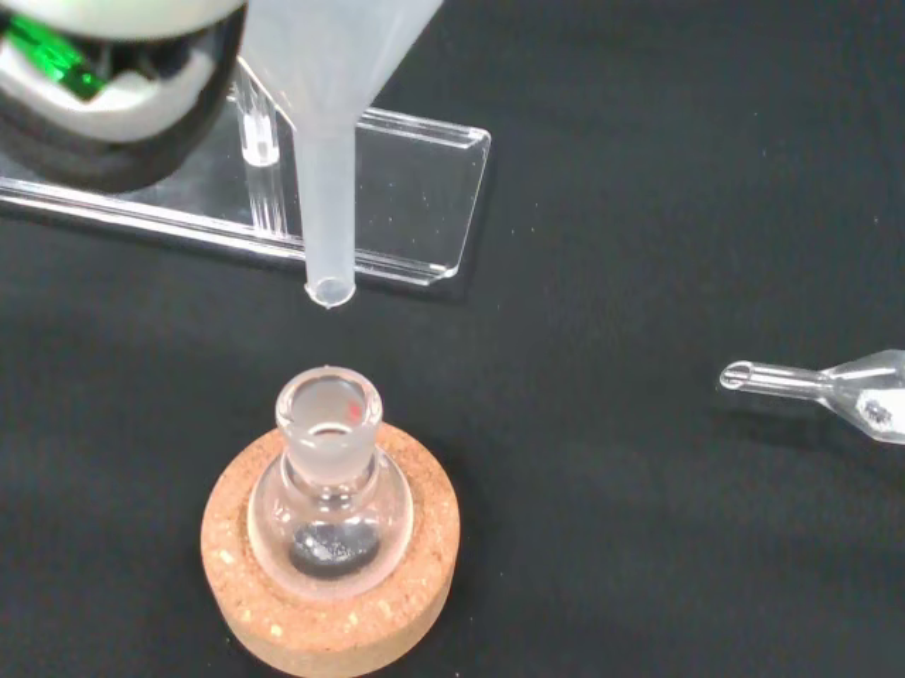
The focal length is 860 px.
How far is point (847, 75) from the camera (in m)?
0.488
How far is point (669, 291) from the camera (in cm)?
38.2
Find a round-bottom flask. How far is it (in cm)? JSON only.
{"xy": [331, 502], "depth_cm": 24.8}
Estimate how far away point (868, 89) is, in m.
0.483
